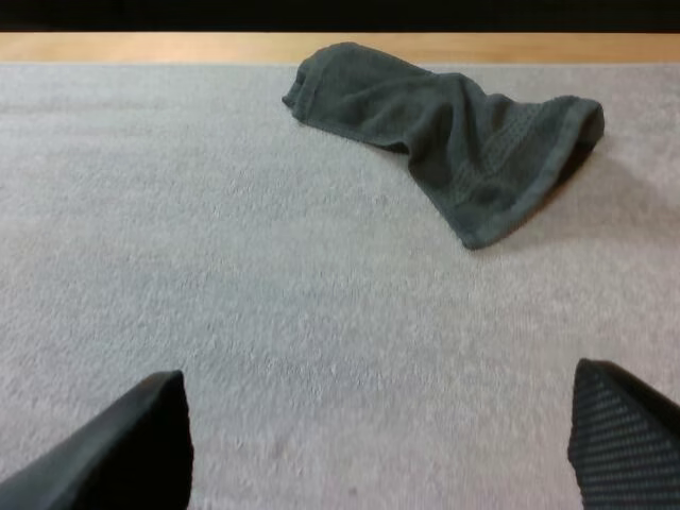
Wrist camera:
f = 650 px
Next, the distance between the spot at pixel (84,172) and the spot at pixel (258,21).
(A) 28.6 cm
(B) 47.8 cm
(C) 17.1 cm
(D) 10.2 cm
A

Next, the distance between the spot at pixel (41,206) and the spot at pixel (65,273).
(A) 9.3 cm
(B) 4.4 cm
A

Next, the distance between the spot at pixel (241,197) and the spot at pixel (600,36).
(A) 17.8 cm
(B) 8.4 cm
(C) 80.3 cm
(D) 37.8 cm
D

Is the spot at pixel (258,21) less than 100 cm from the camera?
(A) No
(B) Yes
B

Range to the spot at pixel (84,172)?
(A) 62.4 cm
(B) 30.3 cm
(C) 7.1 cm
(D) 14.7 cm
A

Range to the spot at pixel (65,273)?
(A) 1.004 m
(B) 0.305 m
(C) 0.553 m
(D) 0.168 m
C

